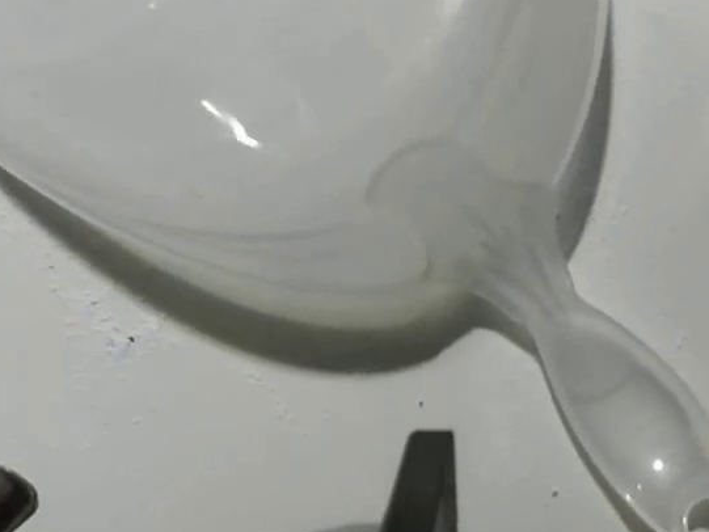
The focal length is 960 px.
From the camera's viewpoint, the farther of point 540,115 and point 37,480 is point 37,480.
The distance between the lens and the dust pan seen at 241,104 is 23 centimeters.
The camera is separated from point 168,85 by 24 centimeters.
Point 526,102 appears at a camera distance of 23 centimeters.
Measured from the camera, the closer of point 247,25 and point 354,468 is point 247,25.
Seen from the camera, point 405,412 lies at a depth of 30 centimeters.
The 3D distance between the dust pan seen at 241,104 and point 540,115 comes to 7 centimeters.
